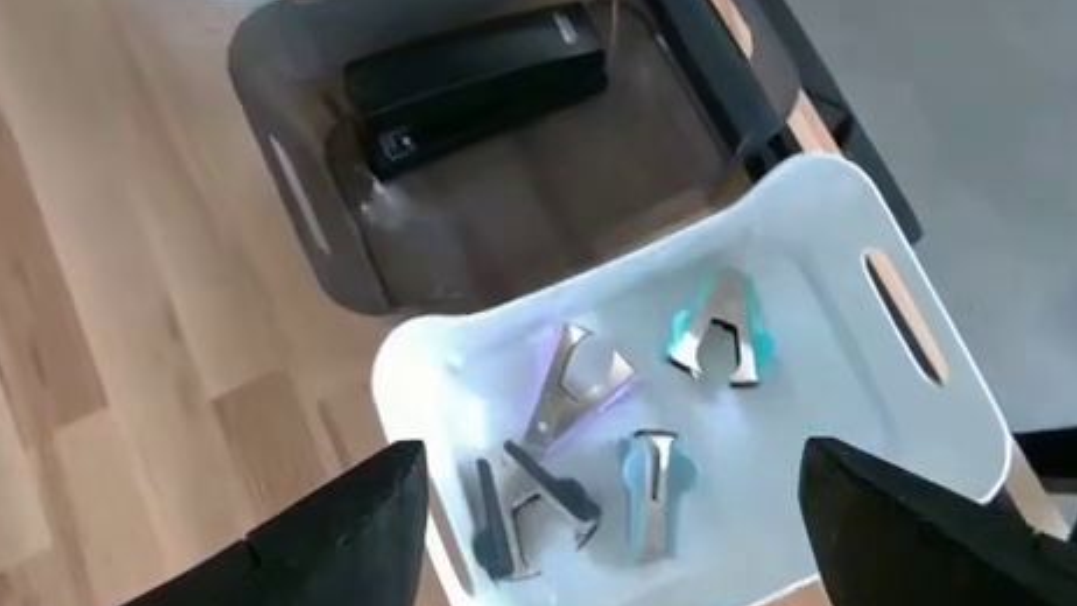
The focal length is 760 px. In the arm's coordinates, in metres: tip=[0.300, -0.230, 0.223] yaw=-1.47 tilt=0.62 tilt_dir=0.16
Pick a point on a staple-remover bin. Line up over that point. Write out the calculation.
Staple-remover bin: pixel (609, 478)
Where the gripper would land: (603, 515)
Error right in the picture ≈ 0.003 m
Error up in the picture ≈ 0.016 m
Picture right, in the arm's axes = (cos(yaw), sin(yaw)) = (cos(-1.47), sin(-1.47)) = (0.101, -0.995)
Picture up, in the arm's axes = (-sin(yaw), cos(yaw)) = (0.995, 0.101)
Move = error right * picture right + error up * picture up = 0.003 * (0.101, -0.995) + 0.016 * (0.995, 0.101) = (0.016, -0.001) m
Goal = tip + move = (0.300, -0.230) + (0.016, -0.001) = (0.316, -0.231) m
Distance to move = sqrt(0.016^2 + (-0.001)^2) = 0.016 m
Lined up before moving (within 0.02 m)? 0.016 < 0.02, so yes
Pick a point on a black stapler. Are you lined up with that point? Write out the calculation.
Black stapler: pixel (472, 80)
Where the gripper would land: (603, 515)
Error right in the picture ≈ -0.054 m
Error up in the picture ≈ 0.182 m
Picture right, in the arm's axes = (cos(yaw), sin(yaw)) = (cos(-1.47), sin(-1.47)) = (0.101, -0.995)
Picture up, in the arm's axes = (-sin(yaw), cos(yaw)) = (0.995, 0.101)
Move = error right * picture right + error up * picture up = -0.054 * (0.101, -0.995) + 0.182 * (0.995, 0.101) = (0.176, 0.072) m
Goal = tip + move = (0.300, -0.230) + (0.176, 0.072) = (0.476, -0.158) m
Distance to move = sqrt(0.176^2 + 0.072^2) = 0.190 m
Lined up (within 0.02 m)? 0.190 >= 0.02, so no
